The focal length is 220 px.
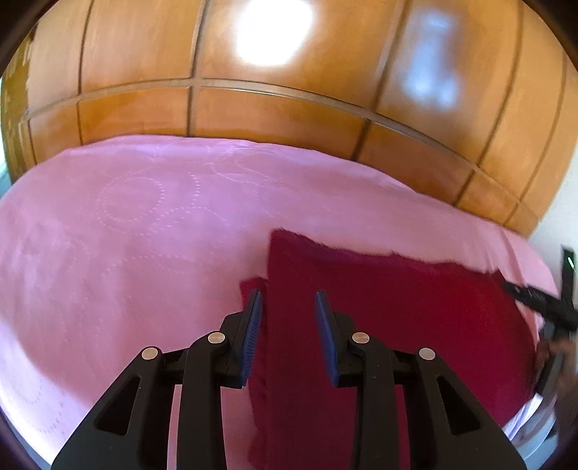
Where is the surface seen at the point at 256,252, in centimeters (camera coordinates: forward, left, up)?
(23.5, 3.4, -1.3)

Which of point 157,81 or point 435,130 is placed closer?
point 157,81

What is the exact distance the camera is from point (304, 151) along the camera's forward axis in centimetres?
45.0

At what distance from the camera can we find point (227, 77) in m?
0.363

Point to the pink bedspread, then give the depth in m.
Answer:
(126, 235), 0.208 m

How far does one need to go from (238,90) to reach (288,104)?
113 mm

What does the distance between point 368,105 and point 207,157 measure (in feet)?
1.172

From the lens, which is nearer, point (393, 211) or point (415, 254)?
point (415, 254)

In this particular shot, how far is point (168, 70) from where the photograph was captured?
1.078 ft

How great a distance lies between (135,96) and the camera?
0.353m

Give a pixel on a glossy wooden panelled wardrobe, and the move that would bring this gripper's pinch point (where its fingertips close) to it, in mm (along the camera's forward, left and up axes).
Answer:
[253,90], offset (258, 74, 350)

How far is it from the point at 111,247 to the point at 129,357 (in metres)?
0.129

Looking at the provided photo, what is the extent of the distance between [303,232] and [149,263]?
18.3 cm

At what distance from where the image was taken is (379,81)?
362 mm

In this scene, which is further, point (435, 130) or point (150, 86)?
point (435, 130)

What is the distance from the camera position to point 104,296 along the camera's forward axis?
6.01 inches

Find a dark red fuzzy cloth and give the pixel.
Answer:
[397,307]

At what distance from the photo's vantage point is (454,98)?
1.149ft

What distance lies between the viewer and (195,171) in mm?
322

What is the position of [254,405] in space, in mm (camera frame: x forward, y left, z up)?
(128, 24, -120)
